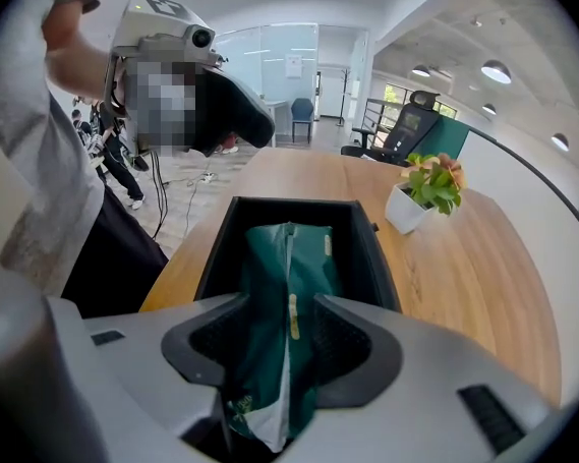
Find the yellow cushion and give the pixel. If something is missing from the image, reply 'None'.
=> None
